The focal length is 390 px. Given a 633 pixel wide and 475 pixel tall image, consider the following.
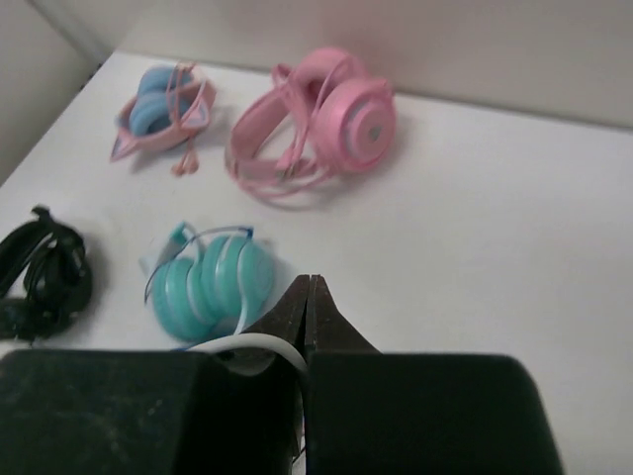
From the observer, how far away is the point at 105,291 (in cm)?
51.0

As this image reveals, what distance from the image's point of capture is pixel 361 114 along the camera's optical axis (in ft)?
1.362

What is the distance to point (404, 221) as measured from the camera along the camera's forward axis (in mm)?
443

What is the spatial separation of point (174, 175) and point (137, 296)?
183 mm

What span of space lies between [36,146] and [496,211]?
0.771m

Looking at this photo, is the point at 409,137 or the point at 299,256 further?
the point at 409,137

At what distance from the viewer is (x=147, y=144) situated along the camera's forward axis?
561 mm

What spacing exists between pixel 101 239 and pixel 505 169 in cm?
54.4

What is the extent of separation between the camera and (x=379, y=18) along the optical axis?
0.435 meters

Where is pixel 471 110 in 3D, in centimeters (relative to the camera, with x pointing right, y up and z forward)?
(18.4, 15.6, 48.5)

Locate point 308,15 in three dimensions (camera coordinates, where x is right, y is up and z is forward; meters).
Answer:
(-0.021, 0.271, 0.476)

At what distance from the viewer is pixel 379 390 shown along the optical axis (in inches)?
1.25

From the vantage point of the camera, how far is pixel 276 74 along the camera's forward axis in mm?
468

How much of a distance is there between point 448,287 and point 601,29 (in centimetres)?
27.2

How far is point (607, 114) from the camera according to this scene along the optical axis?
0.418 metres

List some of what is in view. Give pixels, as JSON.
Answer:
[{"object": "white cable", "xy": [247, 343]}]

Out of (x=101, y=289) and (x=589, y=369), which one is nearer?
(x=589, y=369)

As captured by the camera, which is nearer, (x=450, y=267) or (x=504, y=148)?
(x=450, y=267)
